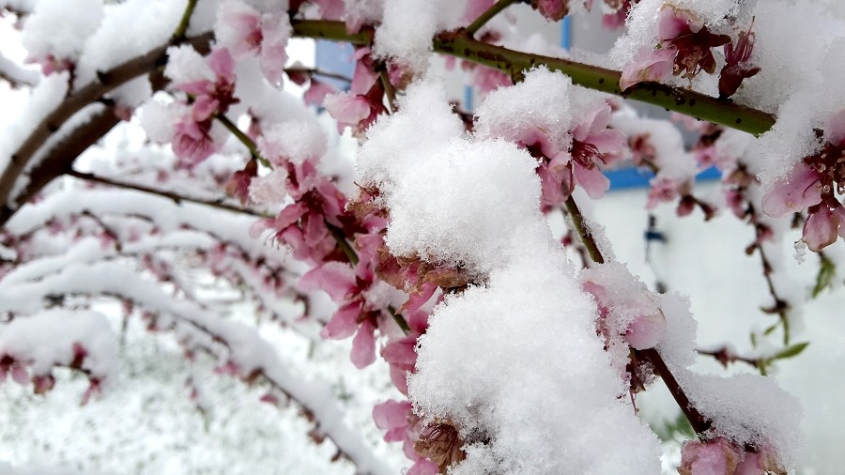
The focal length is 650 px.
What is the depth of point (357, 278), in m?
0.25
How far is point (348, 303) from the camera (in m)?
0.25
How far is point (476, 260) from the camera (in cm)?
16.6
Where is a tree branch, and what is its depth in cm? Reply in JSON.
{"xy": [570, 68], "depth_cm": 20.3}
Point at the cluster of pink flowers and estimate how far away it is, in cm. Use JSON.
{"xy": [690, 53], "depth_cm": 17.4}
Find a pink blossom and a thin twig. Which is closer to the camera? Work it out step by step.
Pink blossom: at (594, 150), depth ~ 21.7 cm
Thin twig: at (649, 352), depth ~ 18.4 cm
Compare the depths: 18.4 < 21.7
Answer: thin twig
